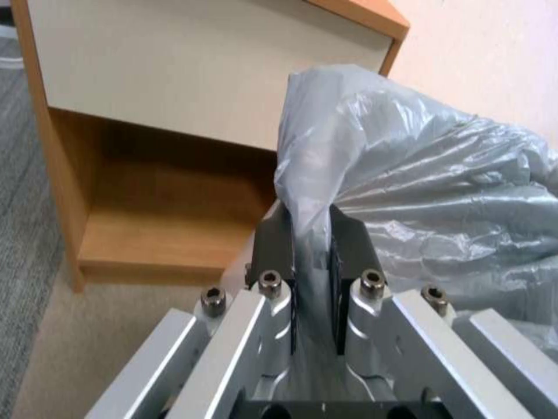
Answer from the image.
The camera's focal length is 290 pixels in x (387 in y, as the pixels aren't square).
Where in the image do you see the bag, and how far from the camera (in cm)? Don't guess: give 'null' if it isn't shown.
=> (418, 175), 15 centimeters
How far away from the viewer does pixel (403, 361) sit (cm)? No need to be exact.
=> About 8 centimeters from the camera.
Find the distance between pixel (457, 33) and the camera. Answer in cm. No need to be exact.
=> Roughly 73 centimeters.
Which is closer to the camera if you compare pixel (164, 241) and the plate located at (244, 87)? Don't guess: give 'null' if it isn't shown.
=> null
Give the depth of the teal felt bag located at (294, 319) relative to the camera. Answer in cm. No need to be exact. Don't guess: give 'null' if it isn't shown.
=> null
